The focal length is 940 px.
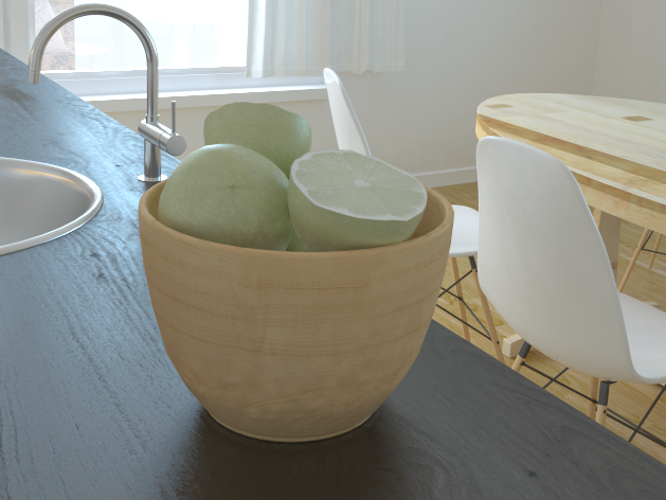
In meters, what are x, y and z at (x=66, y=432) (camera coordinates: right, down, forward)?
(-0.17, 0.11, 0.62)

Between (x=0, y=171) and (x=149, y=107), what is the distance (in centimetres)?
22

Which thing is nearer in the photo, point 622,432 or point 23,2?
point 622,432

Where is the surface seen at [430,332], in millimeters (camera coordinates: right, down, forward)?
(80, 67, 776)

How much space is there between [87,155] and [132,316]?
1.76 ft

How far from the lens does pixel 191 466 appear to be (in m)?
0.59

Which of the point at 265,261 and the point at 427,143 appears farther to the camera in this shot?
the point at 427,143

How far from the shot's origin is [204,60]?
156 inches

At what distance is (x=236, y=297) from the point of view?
54 centimetres

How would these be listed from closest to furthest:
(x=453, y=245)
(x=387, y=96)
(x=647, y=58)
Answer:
(x=453, y=245), (x=387, y=96), (x=647, y=58)

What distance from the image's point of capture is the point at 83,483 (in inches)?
22.3

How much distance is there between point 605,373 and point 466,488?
126 cm

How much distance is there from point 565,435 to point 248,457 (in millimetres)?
208

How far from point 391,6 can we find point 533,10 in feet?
3.09

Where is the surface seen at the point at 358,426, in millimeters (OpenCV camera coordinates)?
(17, 115, 634)

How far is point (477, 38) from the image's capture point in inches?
179

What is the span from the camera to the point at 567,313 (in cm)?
174

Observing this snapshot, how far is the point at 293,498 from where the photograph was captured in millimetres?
558

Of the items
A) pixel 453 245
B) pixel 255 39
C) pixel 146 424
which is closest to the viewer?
pixel 146 424

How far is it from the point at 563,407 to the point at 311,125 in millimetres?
3630

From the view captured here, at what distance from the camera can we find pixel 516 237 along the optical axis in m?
1.77

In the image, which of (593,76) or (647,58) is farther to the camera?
(593,76)

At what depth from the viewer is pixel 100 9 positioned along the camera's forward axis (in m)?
1.06
